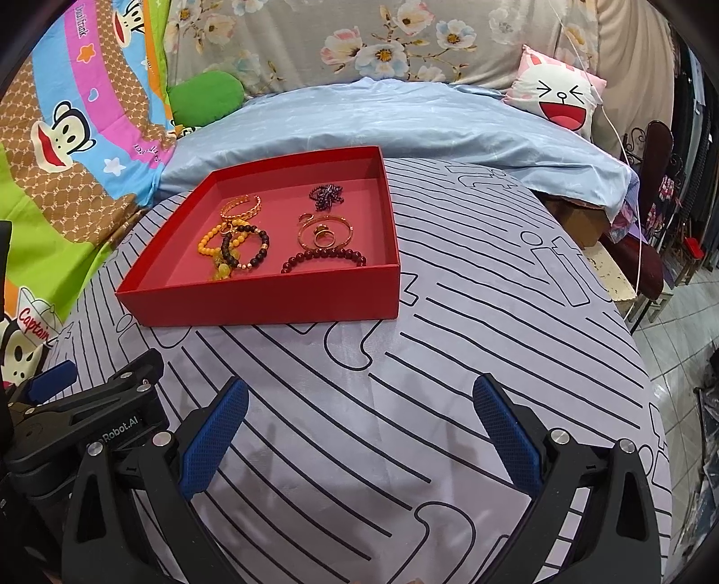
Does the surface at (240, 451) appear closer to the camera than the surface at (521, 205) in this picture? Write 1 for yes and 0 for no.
1
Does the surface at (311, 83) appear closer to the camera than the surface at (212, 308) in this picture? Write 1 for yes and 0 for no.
0
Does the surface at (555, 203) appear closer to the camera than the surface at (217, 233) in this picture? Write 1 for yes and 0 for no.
0
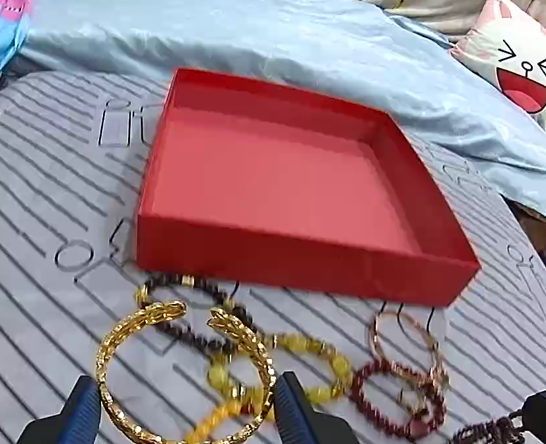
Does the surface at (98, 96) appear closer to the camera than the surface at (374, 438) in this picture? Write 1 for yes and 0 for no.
0
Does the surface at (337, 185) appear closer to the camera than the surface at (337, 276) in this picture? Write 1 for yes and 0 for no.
0
